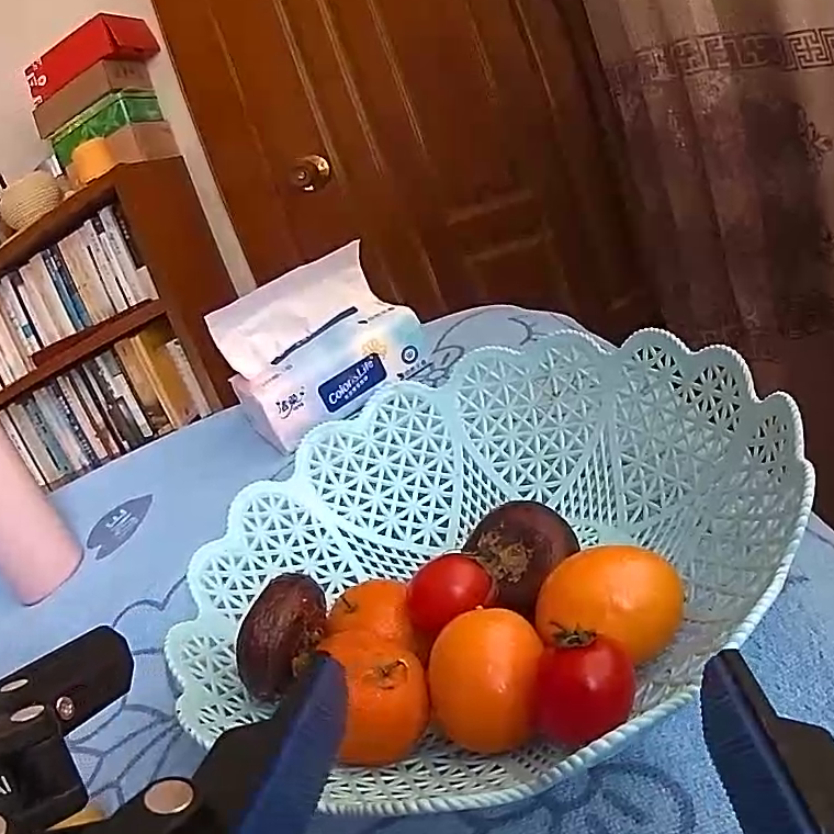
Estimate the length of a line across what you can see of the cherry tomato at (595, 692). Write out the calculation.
True size: about 2.4 cm
Endpoints: (536, 687), (634, 696)
Size in pixels = sqrt((634 - 536)^2 + (696 - 687)^2) = 98 px
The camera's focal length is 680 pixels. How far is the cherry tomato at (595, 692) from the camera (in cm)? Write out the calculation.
Distance = focal length * true size / size in pixels = 680 * 2.4 / 98 = 16.7 cm
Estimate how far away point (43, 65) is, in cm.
85.4
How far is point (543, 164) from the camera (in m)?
1.157
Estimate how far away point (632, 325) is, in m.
1.289
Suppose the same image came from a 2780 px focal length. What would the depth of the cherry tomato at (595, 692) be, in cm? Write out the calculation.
Distance = focal length * true size / size in pixels = 2780 * 2.4 / 98 = 68.1 cm
